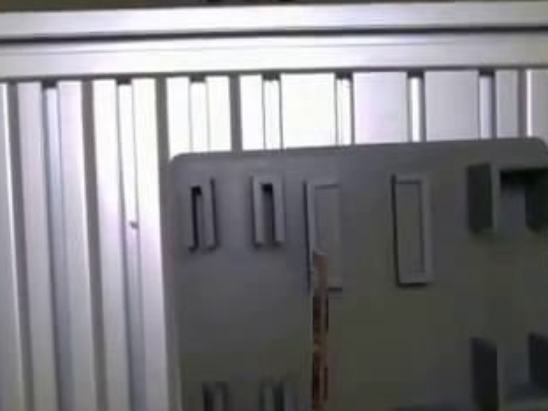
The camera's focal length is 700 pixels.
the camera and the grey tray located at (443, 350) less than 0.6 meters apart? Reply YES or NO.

YES

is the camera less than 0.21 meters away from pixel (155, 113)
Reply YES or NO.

NO

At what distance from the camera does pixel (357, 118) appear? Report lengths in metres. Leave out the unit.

0.384

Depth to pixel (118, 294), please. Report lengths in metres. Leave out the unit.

0.373

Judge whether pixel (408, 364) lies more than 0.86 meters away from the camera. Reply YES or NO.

NO

